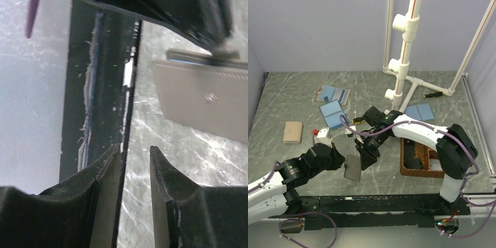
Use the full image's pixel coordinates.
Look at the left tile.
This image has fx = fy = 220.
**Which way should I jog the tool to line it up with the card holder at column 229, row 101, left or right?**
Right.

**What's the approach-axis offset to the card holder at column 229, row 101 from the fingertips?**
The card holder at column 229, row 101 is 50 mm ahead.

